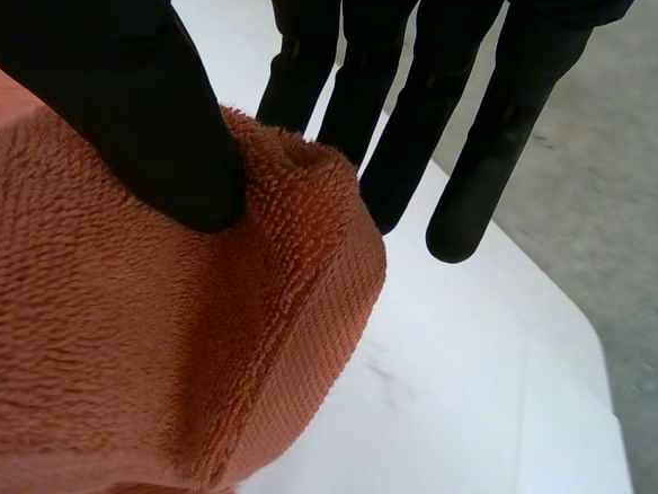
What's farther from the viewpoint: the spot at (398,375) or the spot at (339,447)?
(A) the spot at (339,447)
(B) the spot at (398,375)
B
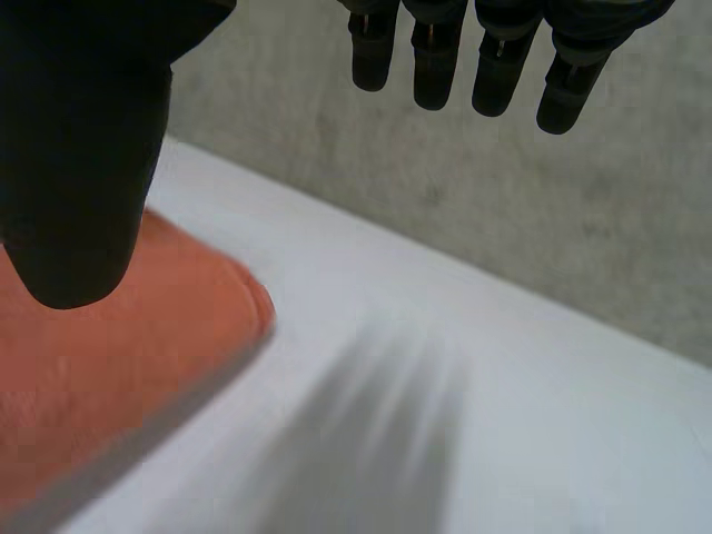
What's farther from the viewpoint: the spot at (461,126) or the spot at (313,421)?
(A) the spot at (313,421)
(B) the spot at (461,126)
B
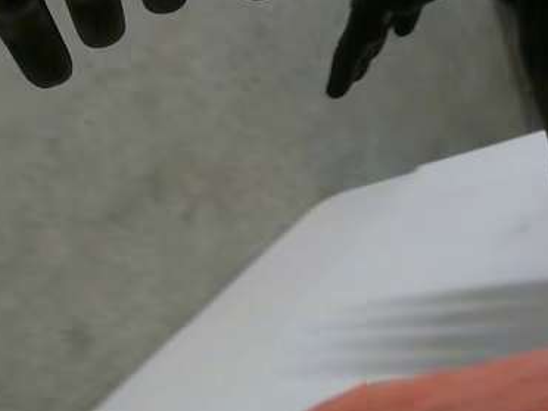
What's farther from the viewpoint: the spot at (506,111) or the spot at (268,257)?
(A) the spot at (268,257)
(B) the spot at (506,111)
B
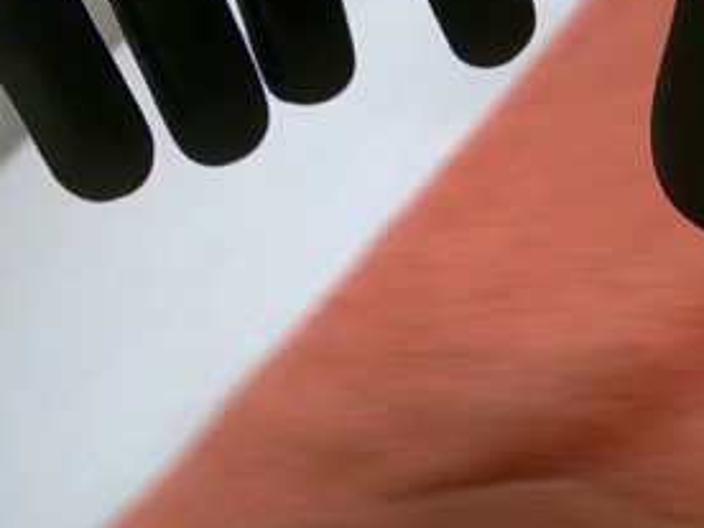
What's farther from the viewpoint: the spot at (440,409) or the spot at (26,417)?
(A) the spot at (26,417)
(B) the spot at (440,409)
A
